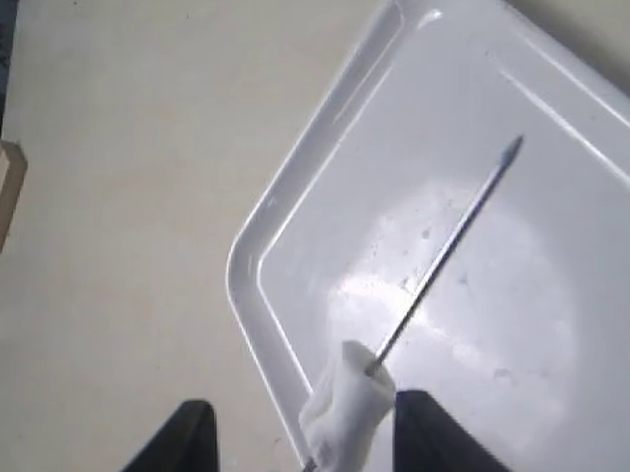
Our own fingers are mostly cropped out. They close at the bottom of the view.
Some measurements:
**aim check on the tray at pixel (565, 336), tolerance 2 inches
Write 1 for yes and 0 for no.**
0

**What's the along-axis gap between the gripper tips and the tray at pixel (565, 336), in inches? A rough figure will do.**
3 inches.

